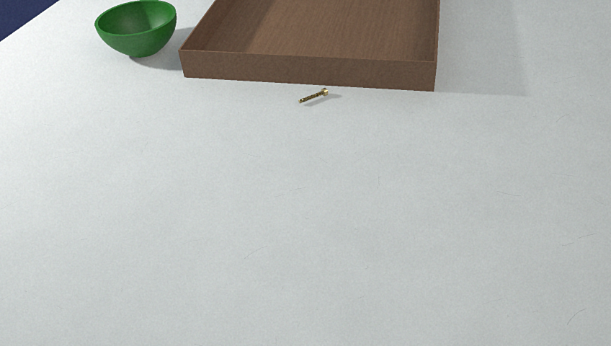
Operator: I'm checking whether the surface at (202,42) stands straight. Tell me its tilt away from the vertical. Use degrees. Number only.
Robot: 1
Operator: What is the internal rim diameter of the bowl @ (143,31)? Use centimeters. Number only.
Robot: 8.1
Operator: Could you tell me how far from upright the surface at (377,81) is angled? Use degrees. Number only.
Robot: 0
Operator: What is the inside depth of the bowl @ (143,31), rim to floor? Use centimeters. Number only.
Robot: 3.6
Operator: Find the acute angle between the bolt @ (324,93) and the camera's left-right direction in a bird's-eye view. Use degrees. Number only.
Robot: 30
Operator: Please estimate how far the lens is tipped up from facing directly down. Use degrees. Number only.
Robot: 49
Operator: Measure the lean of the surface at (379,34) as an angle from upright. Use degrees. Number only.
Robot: 90
